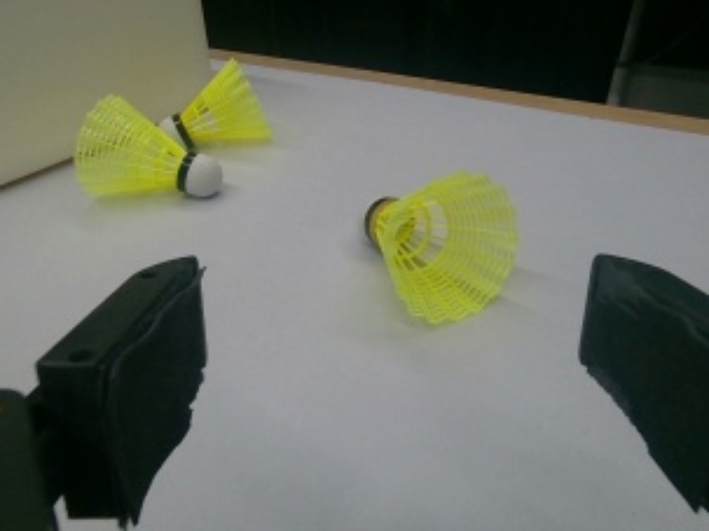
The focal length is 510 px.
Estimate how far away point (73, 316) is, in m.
0.23
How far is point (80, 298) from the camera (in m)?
0.24
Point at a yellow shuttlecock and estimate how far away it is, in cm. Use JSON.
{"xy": [443, 232], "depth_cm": 25.9}
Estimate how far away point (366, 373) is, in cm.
19.8
